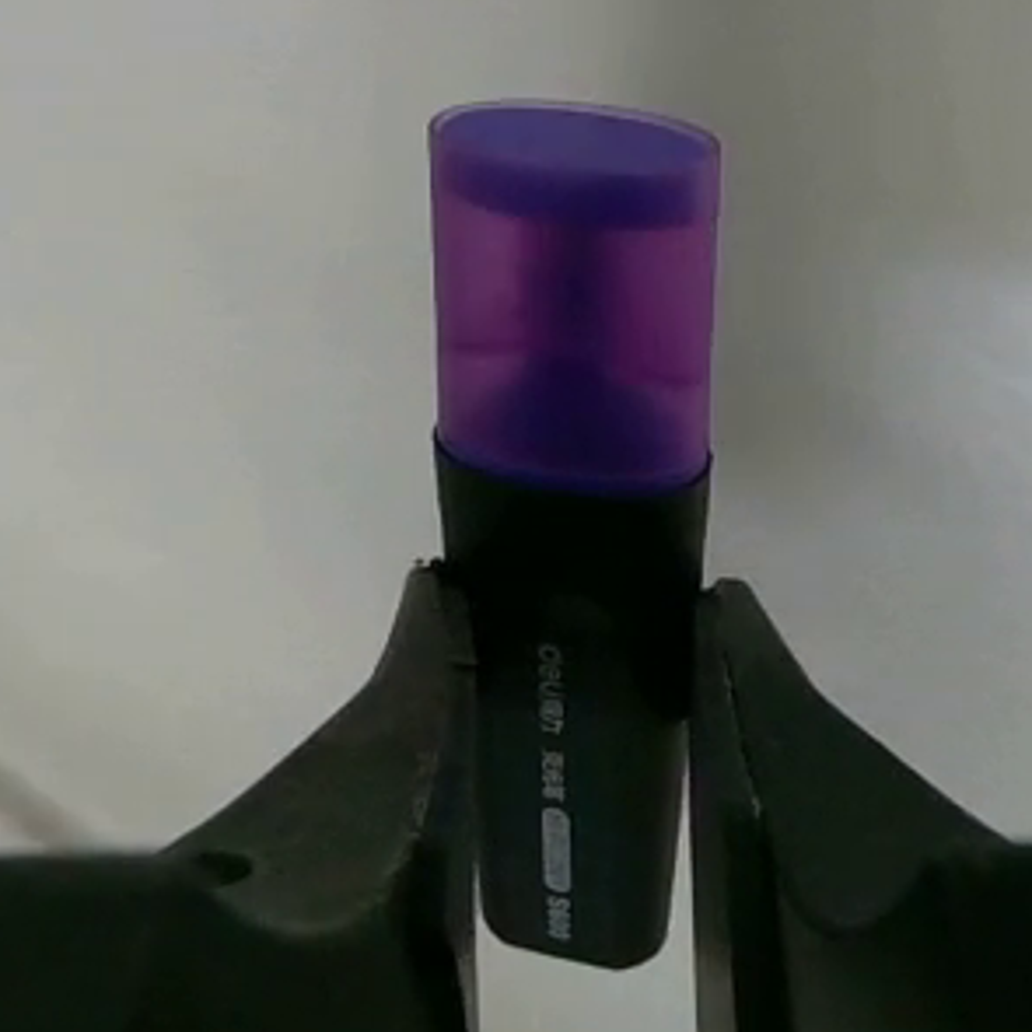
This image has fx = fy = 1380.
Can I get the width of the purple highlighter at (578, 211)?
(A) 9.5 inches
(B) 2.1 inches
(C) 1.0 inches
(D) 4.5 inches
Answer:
(C)
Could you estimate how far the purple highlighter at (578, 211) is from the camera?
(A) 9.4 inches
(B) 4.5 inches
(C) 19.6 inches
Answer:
(B)
